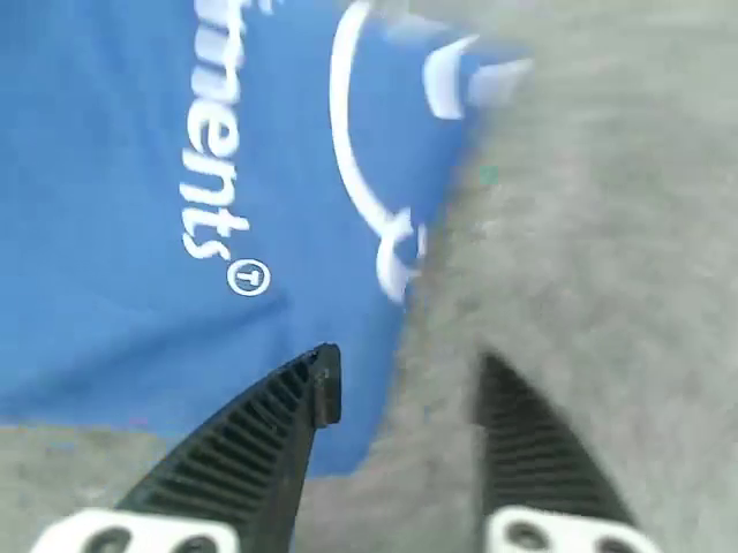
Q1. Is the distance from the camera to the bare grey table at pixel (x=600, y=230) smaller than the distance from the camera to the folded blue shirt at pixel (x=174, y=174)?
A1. No.

